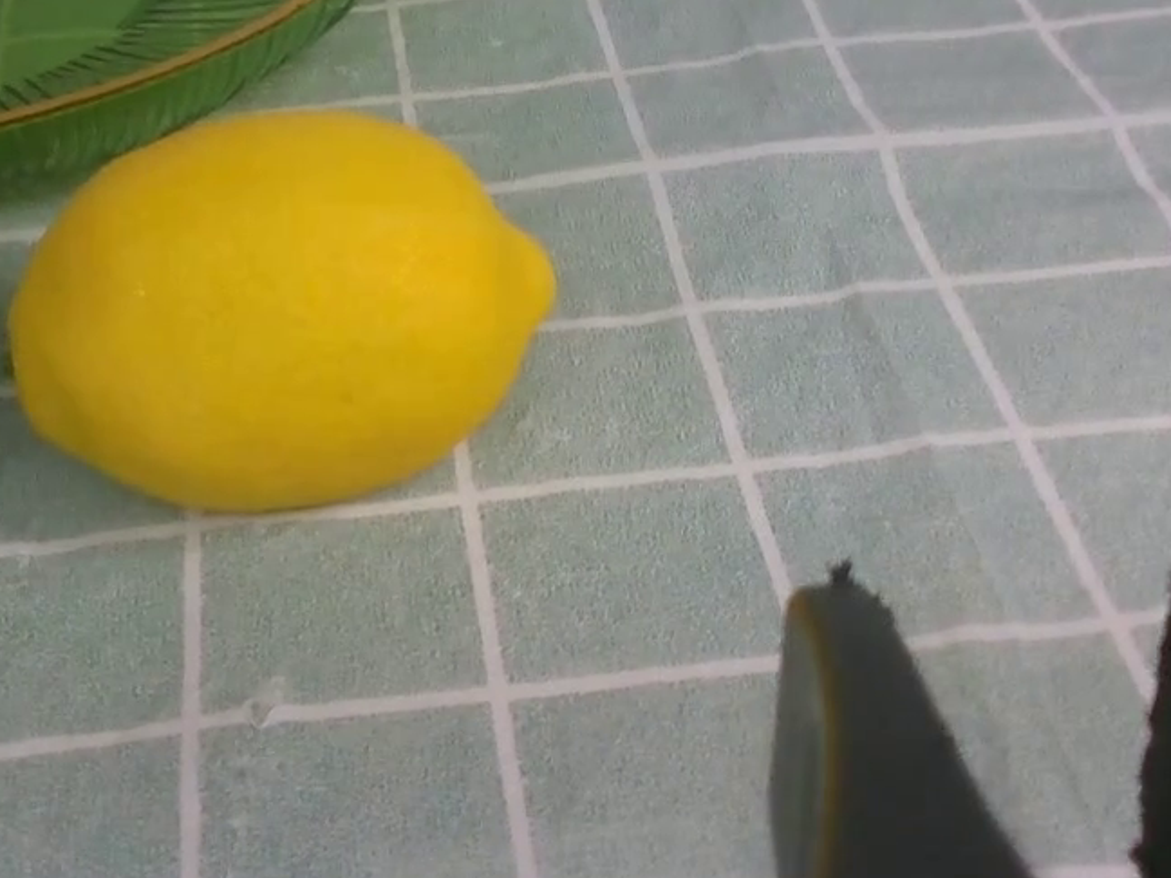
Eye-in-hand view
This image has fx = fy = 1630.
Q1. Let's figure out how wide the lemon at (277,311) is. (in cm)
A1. 9.0

